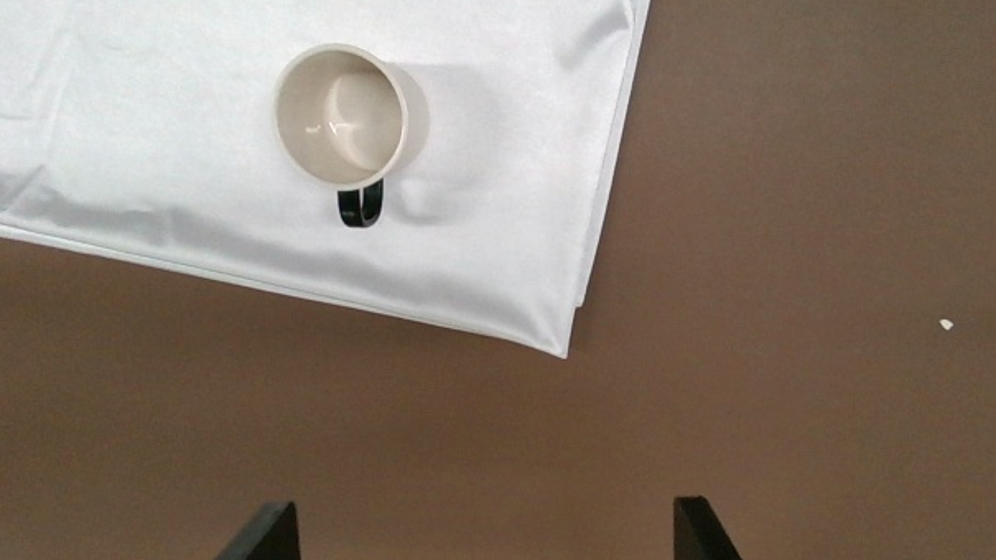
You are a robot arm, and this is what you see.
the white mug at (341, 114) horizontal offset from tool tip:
left by 13.7 cm
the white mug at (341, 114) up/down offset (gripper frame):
up by 14.8 cm
